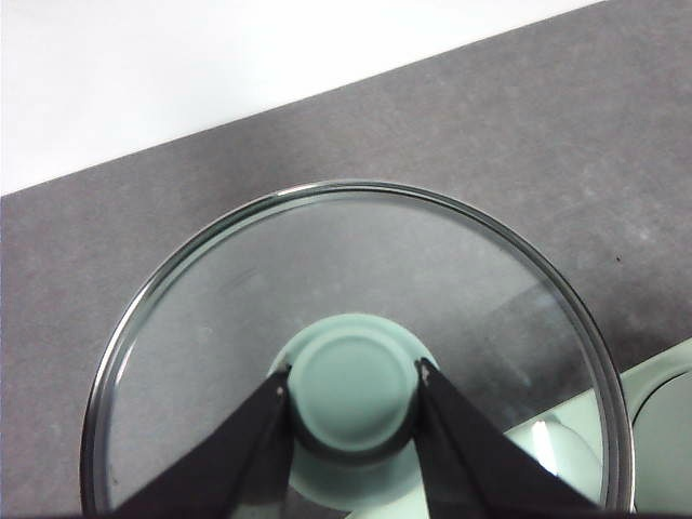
Camera distance of the spot at <221, 74>? Use mm.
Answer:
Around 454 millimetres.
Which is nearer to us in this shot, the spot at <421, 212> or the spot at <403, 83>?
Answer:
The spot at <421, 212>.
How far apart are the spot at <221, 74> and the spot at <403, 83> in real space, point to point? Use mm.
Answer:
Around 196 millimetres.
Camera-to-spot at <437, 143> range? Use mm.
Answer:
Around 503 millimetres.
Next, the distance between the spot at <506, 163> and the spot at <438, 75>. Use mm.
Answer:
Around 133 millimetres.
